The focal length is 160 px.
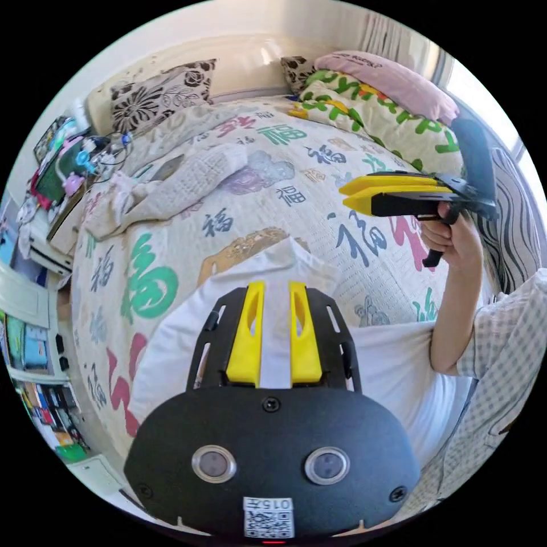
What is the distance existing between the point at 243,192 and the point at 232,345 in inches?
13.12

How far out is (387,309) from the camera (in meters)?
0.230

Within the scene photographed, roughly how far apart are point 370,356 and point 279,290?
0.179m

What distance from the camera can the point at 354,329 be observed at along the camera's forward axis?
0.722 ft

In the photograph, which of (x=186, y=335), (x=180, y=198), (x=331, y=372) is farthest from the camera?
(x=180, y=198)

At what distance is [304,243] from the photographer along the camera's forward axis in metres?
0.271

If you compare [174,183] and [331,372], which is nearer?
[331,372]

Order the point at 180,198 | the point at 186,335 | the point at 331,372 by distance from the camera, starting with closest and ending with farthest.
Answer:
1. the point at 331,372
2. the point at 186,335
3. the point at 180,198

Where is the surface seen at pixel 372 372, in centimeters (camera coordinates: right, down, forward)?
(14.8, 14.6, 19.6)

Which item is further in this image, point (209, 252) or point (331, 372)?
point (209, 252)

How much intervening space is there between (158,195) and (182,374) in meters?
0.352

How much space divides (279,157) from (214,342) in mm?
471

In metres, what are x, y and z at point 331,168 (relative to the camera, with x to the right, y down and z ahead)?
(0.146, -0.296, 0.354)

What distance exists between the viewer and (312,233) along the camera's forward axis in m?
0.278

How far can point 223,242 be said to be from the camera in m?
0.271

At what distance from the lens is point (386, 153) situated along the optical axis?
1.455 feet

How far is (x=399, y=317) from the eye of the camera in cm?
22.5

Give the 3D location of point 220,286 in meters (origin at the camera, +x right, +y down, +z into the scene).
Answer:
(-0.089, 0.012, 0.244)

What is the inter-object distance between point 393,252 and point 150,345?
475 mm

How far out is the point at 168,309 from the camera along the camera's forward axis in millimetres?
226

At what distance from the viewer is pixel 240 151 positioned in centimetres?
33.9

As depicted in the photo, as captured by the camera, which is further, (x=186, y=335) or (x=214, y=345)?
(x=186, y=335)

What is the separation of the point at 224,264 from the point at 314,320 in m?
0.208
